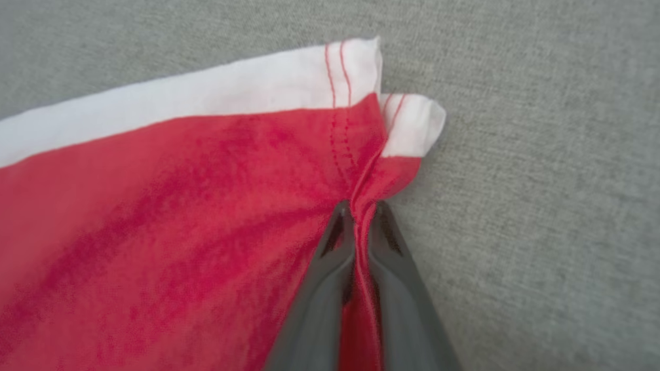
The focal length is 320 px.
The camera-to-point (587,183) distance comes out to 8.6 centimetres.
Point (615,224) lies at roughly 8.2 centimetres from the camera.
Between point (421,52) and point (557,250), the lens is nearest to point (557,250).
